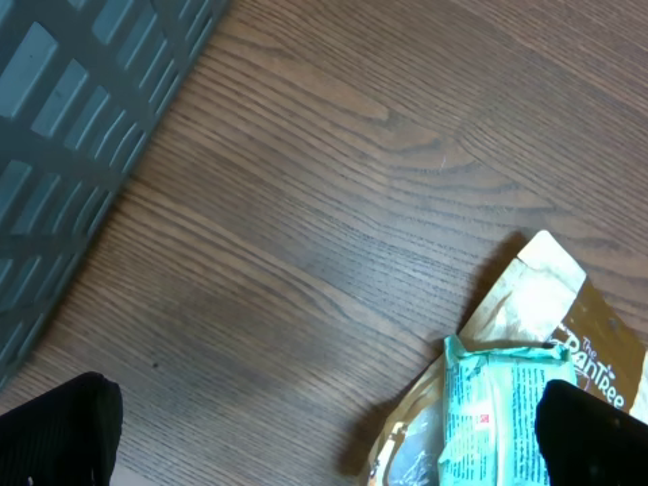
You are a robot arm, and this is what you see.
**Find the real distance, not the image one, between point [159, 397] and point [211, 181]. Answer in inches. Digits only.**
5.5

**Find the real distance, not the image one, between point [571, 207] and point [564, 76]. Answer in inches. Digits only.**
3.6

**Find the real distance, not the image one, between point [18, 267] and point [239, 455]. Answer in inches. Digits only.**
6.8

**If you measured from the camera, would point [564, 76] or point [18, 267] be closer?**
point [18, 267]

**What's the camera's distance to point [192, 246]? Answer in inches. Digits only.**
11.0

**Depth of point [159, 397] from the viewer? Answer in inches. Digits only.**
10.9

